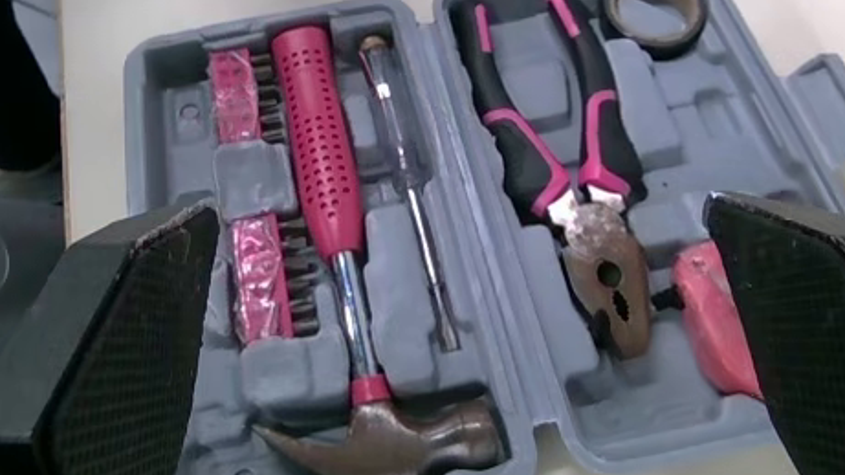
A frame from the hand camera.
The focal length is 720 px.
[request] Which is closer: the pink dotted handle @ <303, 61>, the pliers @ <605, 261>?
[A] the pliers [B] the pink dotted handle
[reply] [A] the pliers
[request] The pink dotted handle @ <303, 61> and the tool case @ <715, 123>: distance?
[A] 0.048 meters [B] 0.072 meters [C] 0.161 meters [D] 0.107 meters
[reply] [C] 0.161 meters
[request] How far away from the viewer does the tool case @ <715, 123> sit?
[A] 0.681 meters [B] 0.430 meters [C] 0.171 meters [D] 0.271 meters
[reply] [D] 0.271 meters
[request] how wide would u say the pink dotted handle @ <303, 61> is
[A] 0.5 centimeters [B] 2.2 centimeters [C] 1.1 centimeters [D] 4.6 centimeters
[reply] [B] 2.2 centimeters
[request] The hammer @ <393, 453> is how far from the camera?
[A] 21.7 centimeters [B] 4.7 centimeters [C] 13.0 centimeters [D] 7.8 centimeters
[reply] [A] 21.7 centimeters
